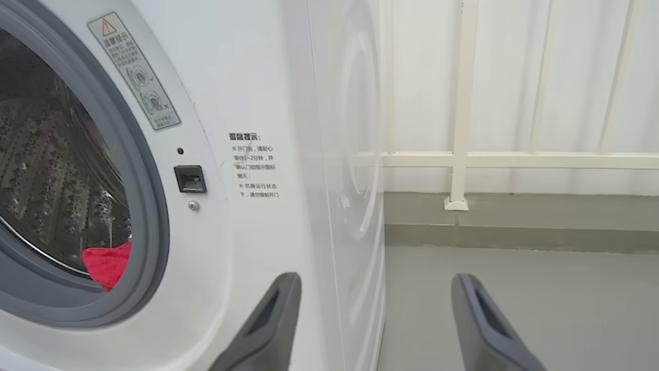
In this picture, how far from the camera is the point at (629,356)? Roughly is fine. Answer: 64 cm
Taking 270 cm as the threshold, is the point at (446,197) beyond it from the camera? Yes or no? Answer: no
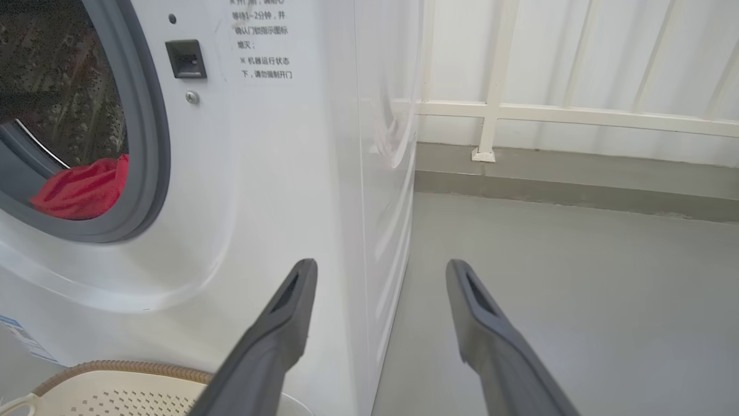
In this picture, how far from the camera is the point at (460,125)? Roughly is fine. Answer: 115 cm
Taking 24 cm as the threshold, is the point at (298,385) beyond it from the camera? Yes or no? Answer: yes
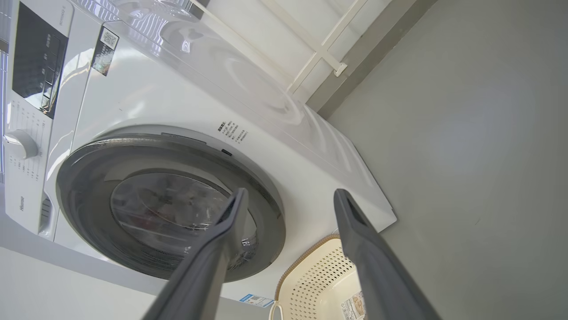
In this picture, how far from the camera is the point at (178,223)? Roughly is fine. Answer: 62 cm
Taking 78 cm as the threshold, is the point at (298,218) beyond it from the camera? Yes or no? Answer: no
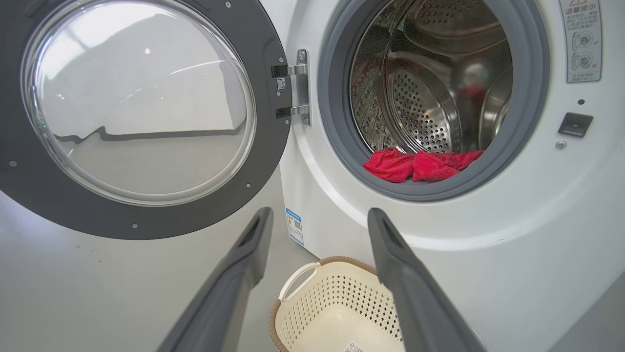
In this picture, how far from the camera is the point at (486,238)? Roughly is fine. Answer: 32 cm
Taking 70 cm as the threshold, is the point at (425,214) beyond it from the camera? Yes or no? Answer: no
